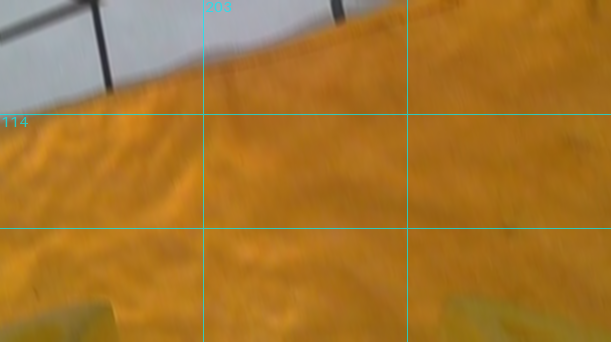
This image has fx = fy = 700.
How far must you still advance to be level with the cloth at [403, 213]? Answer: 9.9 cm
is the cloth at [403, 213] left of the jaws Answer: no
